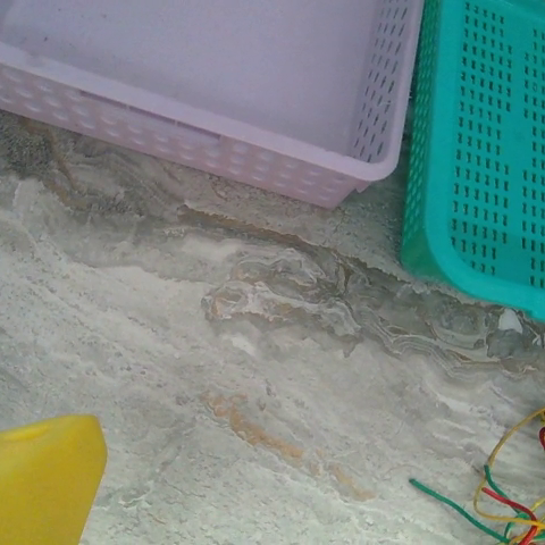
<question>Where would you grab the teal basket seen at x=495, y=227, its left or right side, to pull it in toward the middle of the image?
(A) left (B) right</question>
<answer>(A)</answer>
<question>In a left-right mirrored copy of this photo, which side shows the teal basket seen at x=495, y=227, left or right?
(A) right (B) left</question>
<answer>(B)</answer>
